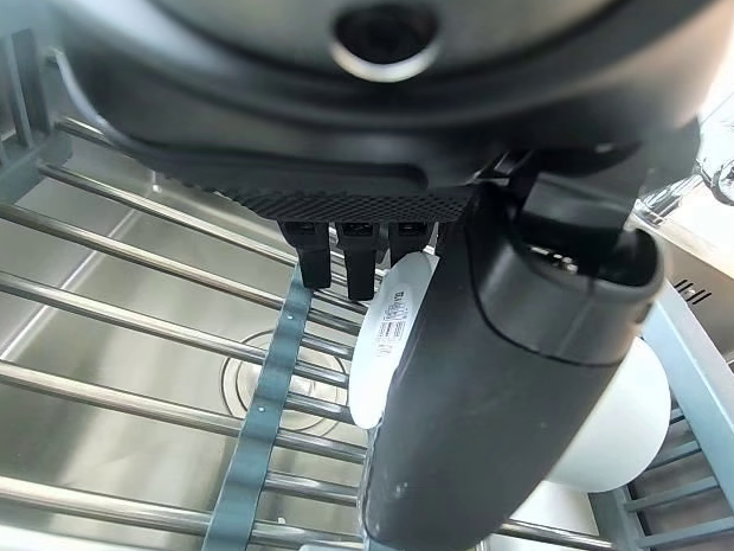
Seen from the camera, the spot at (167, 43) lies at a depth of 5 cm.
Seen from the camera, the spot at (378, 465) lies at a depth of 10 cm.
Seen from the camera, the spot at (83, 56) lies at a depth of 5 cm.
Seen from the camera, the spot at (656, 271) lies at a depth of 6 cm.
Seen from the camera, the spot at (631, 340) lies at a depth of 6 cm.
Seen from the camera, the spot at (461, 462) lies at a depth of 8 cm.
